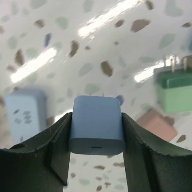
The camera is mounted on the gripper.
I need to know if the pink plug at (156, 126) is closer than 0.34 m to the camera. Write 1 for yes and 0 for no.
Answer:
1
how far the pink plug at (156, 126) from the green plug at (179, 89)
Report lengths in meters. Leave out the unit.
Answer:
0.051
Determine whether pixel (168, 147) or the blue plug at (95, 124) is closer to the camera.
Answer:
pixel (168, 147)
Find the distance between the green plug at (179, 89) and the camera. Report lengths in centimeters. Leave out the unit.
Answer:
17.1
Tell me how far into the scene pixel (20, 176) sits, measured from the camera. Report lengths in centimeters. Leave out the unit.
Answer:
5.5
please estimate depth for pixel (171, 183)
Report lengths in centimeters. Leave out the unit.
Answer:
5.1
